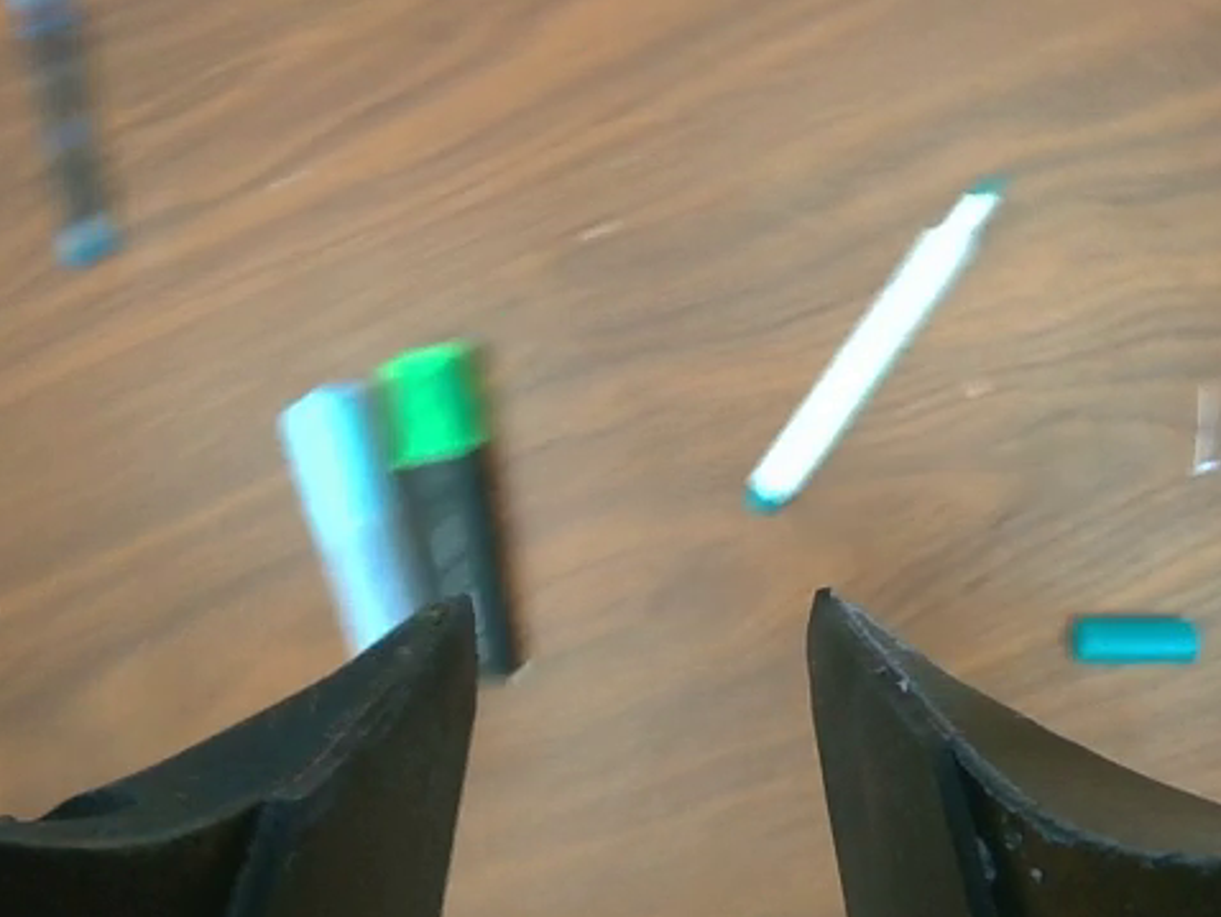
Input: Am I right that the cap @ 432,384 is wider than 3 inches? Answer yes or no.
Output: No
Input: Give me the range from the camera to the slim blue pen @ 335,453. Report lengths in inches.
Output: 12.1
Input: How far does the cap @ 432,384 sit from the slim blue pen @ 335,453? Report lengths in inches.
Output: 1.5
